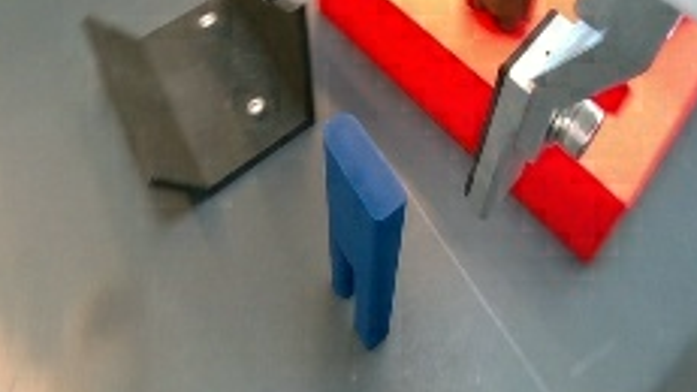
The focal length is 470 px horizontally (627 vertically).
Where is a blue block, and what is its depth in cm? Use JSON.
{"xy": [366, 203], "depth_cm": 16.9}
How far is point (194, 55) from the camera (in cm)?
33.4
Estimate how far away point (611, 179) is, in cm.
23.2
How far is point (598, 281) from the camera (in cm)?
26.2
